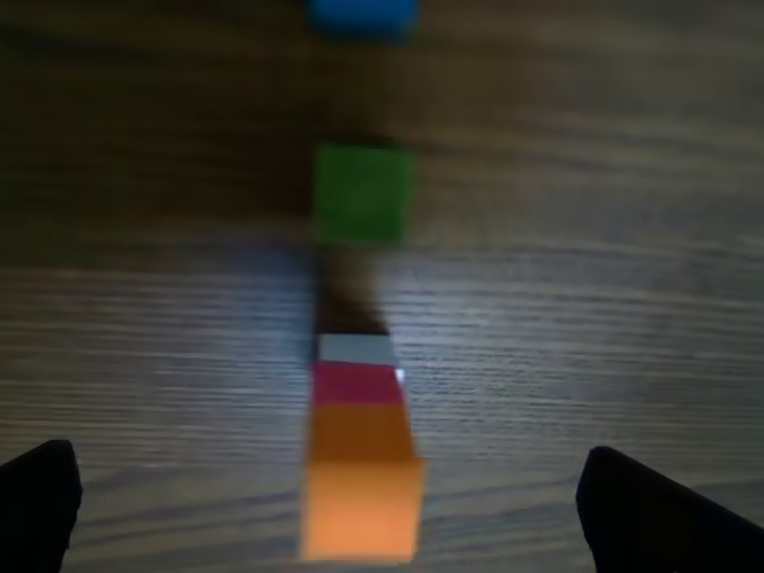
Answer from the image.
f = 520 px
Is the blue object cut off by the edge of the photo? Yes, the blue object is cut off by the top edge.
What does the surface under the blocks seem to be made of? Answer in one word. Wood
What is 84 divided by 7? 84 divided by 7 is 12.
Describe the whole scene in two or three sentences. The camera looks down at a brownish-grey surface with a streaky grain, where several coloured blocks are lined up from the top of the view to the bottom. A blue one is cut off at the top, a green one sits below it, and a stack showing white, pinkish-red and orange is nearest the bottom. Dark gripper fingers show at the lower left and lower right, and the picture is dim and somewhat blurry.
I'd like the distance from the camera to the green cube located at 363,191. about 143 mm
